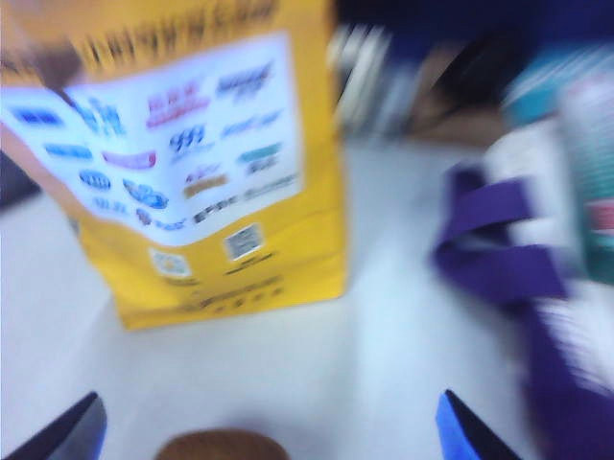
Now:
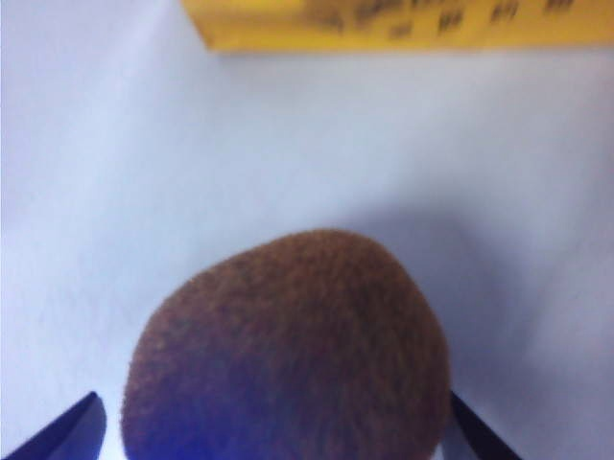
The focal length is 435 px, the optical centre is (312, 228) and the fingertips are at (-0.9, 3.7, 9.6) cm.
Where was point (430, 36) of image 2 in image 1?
[233, 310]
